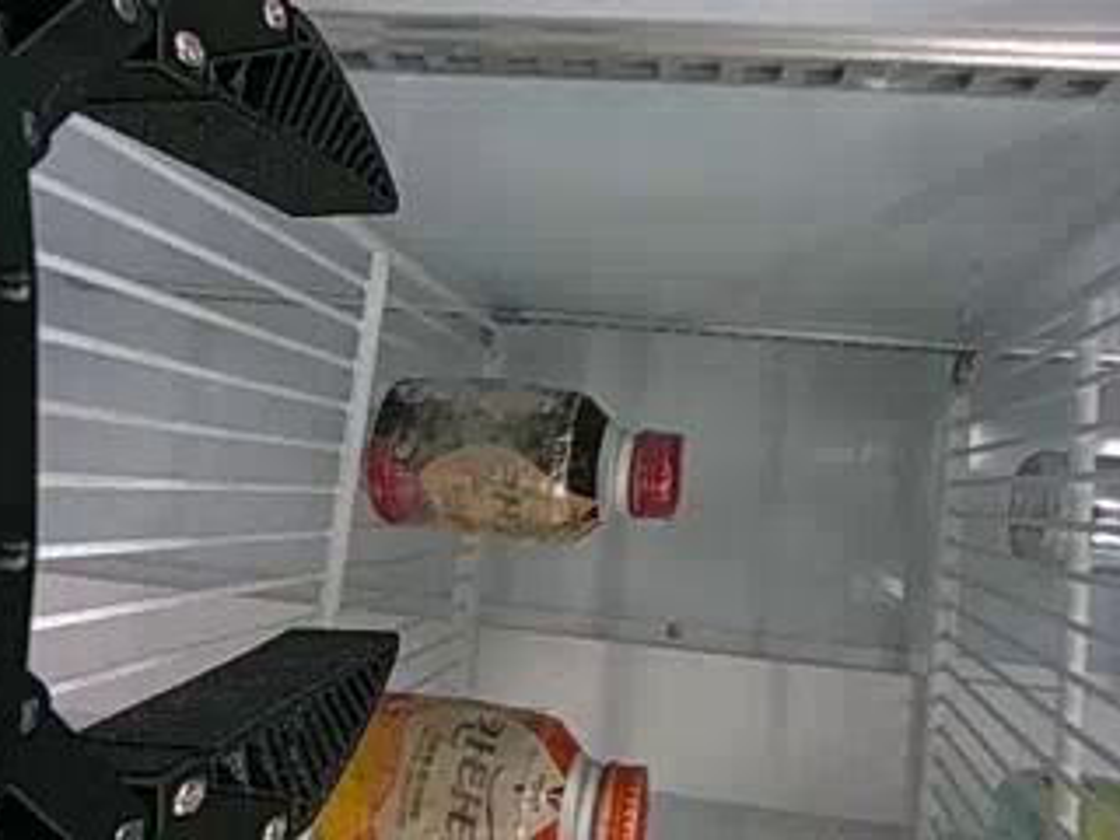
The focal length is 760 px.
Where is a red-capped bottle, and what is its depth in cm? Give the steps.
Position in the image: (498, 456)
Edge pixels: (370, 443), (679, 478)
Span in pixels = sqrt((679 - 370)^2 + (478 - 443)^2) = 311 px
Actual span: about 12.7 cm
Depth = focal length * actual span / span in pixels = 760 * 12.7 / 311 = 31.0 cm
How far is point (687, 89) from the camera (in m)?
0.184
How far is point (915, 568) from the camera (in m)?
0.456
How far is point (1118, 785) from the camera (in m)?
0.295
